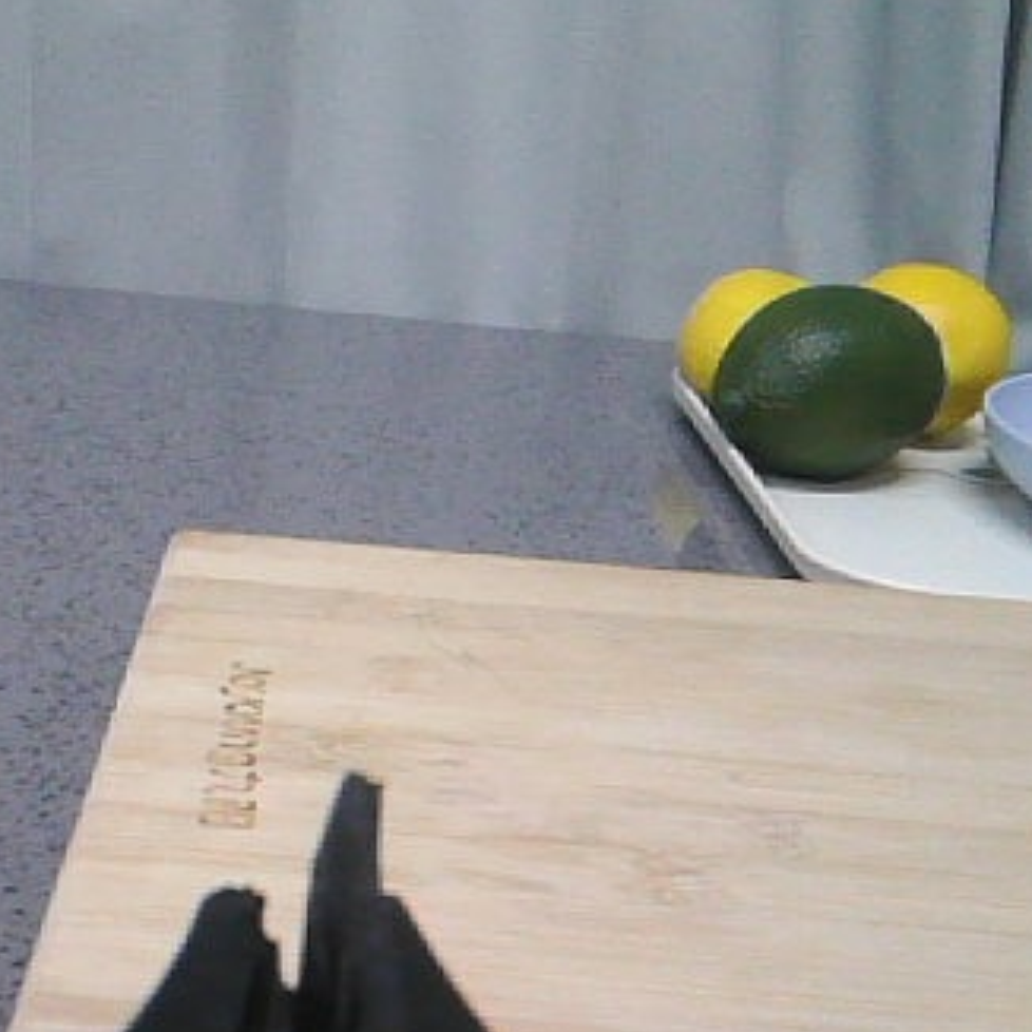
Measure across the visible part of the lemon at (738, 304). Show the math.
Physical size ≈ 5.5 cm
Opposite edges: (682, 368), (770, 269)
Apparent size = sqrt((770 - 682)^2 + (368 - 269)^2) = 132 px
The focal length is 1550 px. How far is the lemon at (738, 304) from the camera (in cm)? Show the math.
Depth = focal length * physical size / apparent size = 1550 * 5.5 / 132 = 64.6 cm
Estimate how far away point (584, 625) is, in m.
0.375
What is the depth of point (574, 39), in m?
0.713
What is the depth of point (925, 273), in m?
0.603
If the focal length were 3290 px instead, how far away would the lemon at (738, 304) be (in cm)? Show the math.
Depth = focal length * physical size / apparent size = 3290 * 5.5 / 132 = 137.1 cm
